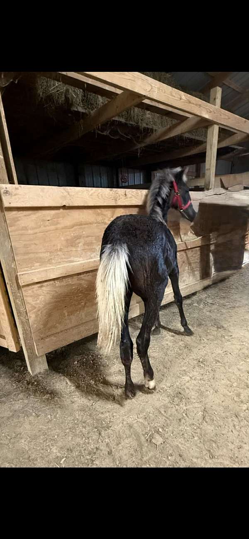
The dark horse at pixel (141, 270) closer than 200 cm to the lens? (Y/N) Y
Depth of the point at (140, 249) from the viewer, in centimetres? It's roughly 125.7 cm from the lens.
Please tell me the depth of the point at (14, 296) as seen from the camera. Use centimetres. I'd estimate 139.6 cm.
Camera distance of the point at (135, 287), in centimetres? Its depth is about 129.1 cm.
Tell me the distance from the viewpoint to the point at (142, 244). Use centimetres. It's roughly 126.6 cm from the lens.
